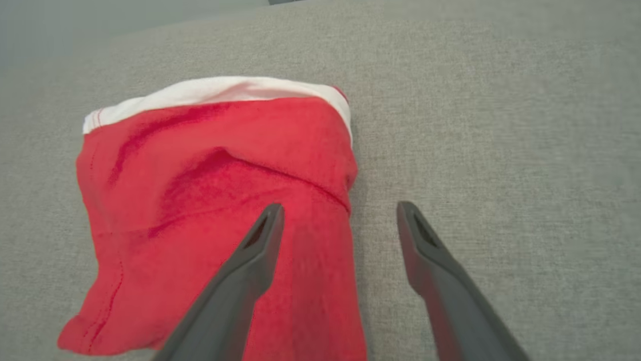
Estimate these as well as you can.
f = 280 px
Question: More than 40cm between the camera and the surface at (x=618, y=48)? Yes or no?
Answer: No

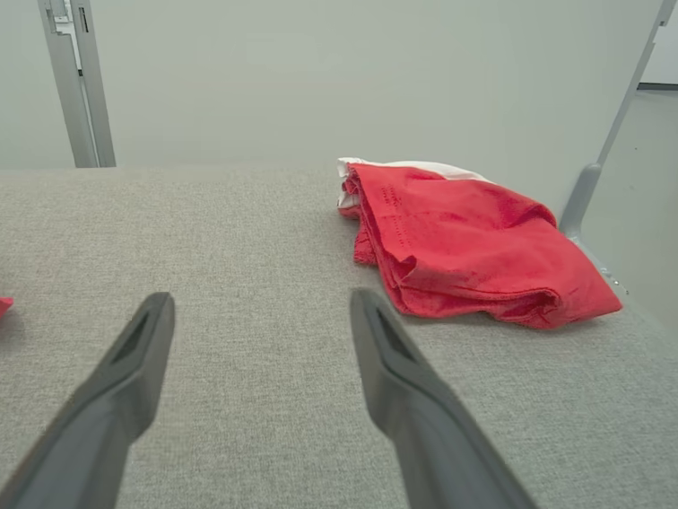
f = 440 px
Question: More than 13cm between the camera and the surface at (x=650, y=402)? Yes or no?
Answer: Yes

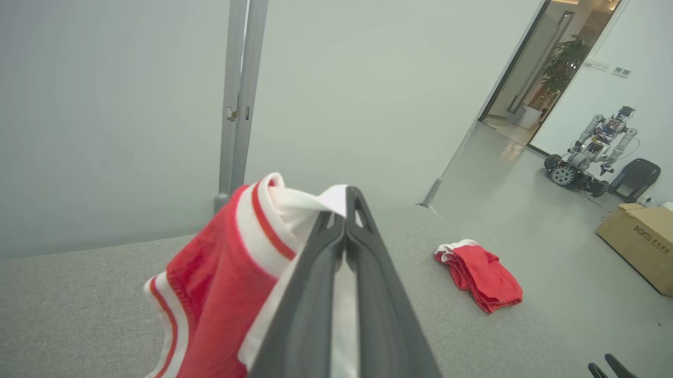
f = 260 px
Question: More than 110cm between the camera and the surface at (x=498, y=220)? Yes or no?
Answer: Yes

